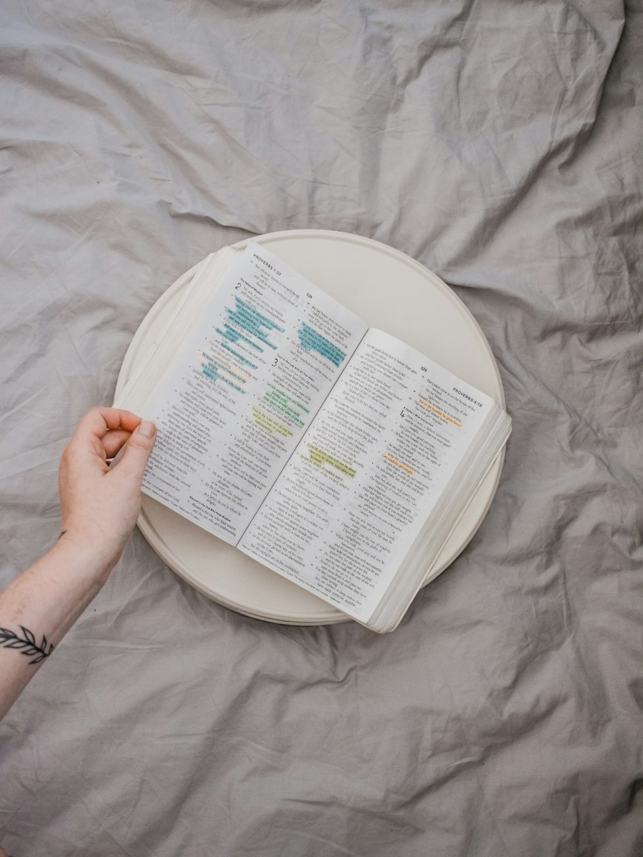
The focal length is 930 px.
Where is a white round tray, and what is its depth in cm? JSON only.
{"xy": [383, 308], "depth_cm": 78.3}
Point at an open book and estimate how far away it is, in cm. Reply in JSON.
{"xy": [310, 434], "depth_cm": 76.2}
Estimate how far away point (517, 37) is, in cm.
88.0
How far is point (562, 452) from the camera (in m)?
0.877
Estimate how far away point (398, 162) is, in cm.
88.0
